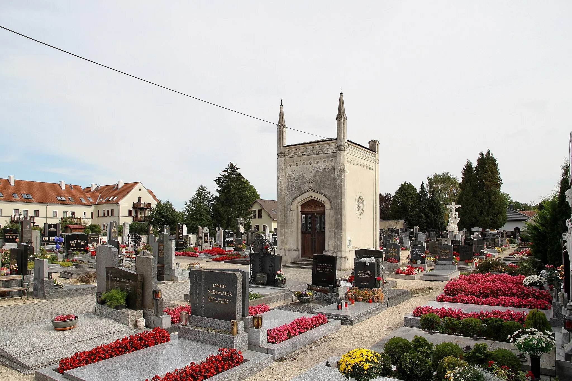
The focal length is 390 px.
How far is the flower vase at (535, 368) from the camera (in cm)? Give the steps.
Opposite edges: (535, 355), (535, 378)
Real size ≈ 34.5 cm
Size in pixels = 378 - 355 = 23 px
Distance from the camera = focal length * real size / size in pixels = 390 * 34.5 / 23 = 585.0 cm
